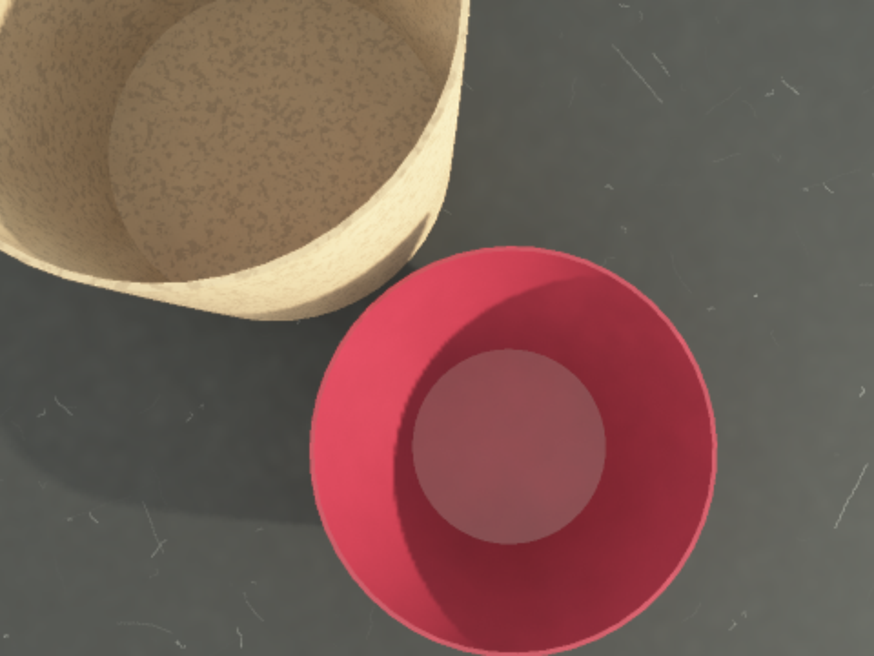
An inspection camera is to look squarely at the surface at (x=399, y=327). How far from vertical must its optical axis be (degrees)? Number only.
65
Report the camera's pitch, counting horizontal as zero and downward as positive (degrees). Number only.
83
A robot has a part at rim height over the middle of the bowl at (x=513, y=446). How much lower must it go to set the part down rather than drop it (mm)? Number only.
57
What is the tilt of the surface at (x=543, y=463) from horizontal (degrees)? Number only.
0
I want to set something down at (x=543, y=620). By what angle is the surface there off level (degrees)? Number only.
66
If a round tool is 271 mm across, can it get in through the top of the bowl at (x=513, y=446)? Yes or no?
no
